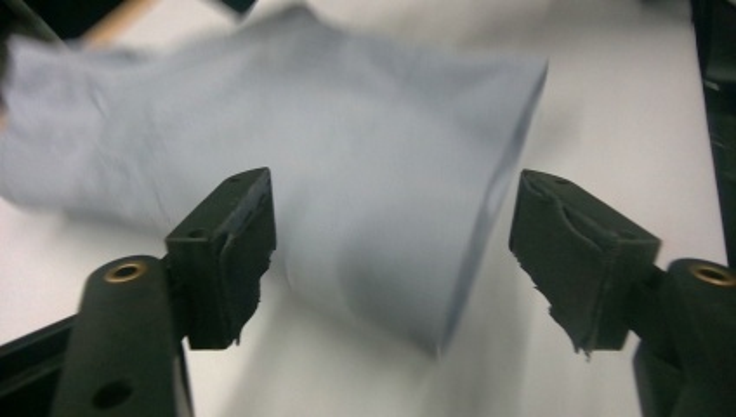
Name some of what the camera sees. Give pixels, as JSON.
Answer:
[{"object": "folded blue cloth", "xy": [348, 174]}]

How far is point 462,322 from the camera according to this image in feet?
0.499

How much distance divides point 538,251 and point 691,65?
19.0cm

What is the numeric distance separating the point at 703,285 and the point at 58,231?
1.029 ft

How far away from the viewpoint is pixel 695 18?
0.222 metres

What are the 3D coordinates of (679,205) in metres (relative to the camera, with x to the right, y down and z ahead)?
(0.132, -0.001, 0.158)

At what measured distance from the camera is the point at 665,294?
0.067 m

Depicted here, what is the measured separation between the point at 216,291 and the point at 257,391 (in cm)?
10.1

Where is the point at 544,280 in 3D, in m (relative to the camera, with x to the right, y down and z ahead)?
(0.042, 0.017, 0.090)

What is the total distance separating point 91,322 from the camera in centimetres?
6.0

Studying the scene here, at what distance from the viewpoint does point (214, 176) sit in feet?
0.646

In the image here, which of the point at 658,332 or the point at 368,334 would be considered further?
the point at 368,334

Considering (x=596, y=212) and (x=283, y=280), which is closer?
(x=596, y=212)

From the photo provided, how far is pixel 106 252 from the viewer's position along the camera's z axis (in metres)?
0.221

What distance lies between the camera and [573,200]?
8.7 cm

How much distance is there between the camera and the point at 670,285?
0.067m

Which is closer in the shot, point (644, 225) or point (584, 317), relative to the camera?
point (584, 317)

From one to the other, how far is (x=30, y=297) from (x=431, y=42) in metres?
0.297
